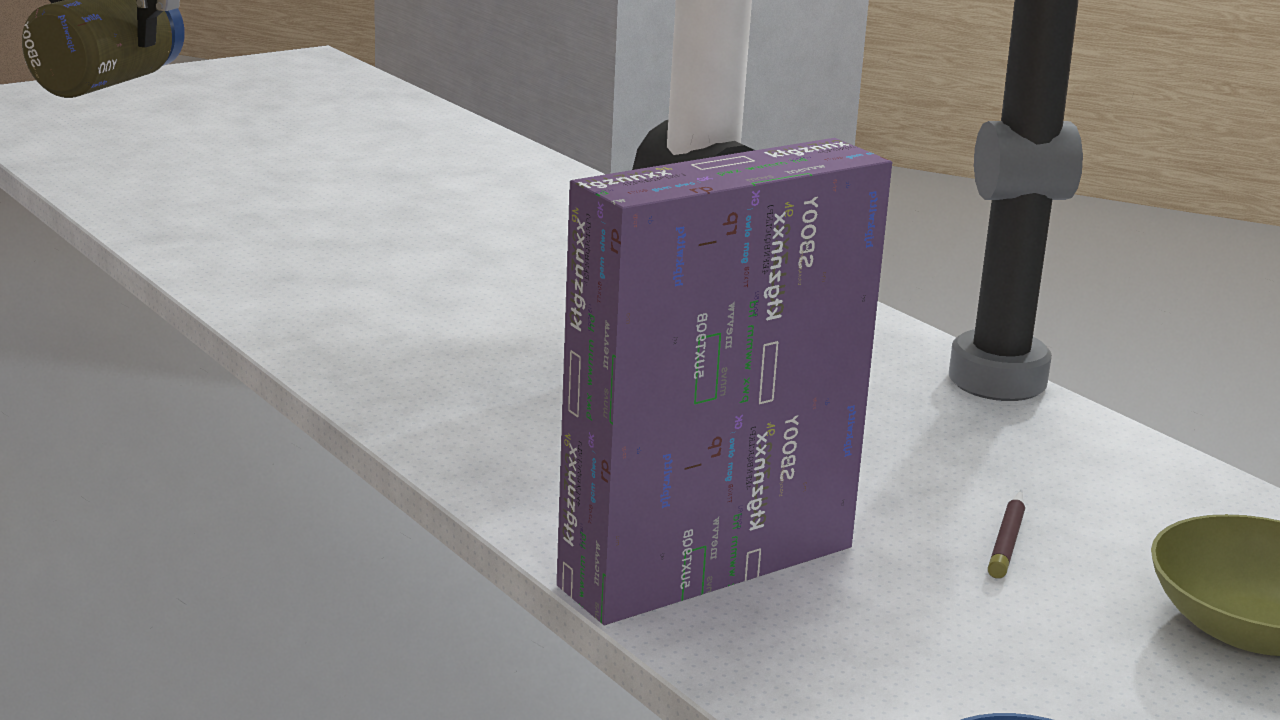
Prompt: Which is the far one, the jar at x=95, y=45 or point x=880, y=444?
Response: Point x=880, y=444 is deeper.

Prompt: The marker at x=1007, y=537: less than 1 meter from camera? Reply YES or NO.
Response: NO.

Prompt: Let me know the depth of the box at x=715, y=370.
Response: About 1.16 meters from the camera.

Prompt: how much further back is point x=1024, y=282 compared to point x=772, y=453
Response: 0.30 meters, approximately.

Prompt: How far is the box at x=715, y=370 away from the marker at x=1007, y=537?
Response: Just about 0.28 meters.

